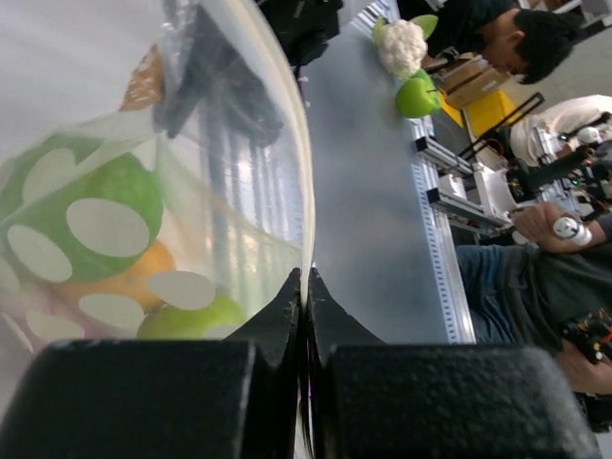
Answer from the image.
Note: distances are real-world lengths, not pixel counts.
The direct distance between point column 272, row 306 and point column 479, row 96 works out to 4318mm.
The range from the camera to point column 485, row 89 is 3719mm.
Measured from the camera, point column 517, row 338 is 1002mm away.
